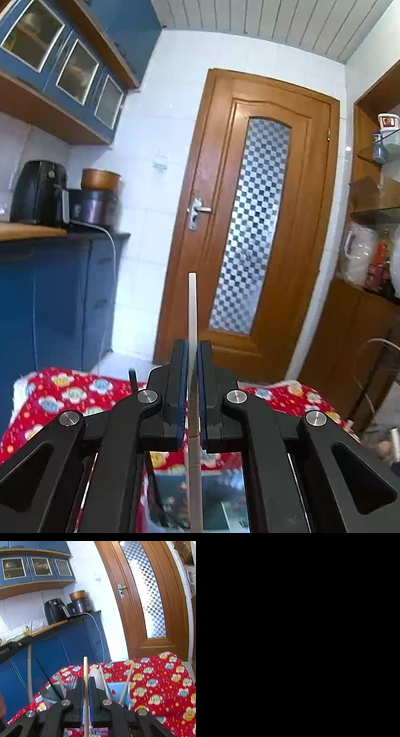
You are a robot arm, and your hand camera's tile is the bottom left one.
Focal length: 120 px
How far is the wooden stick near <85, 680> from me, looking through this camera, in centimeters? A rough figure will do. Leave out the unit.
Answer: 11
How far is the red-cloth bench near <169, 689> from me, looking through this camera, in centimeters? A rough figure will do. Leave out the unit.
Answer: 26
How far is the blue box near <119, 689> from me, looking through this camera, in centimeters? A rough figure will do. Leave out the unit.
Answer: 21
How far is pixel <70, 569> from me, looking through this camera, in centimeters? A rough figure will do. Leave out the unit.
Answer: 145
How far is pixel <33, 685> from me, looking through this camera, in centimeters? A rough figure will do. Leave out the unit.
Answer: 69
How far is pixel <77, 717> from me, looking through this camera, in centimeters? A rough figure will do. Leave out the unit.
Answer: 6
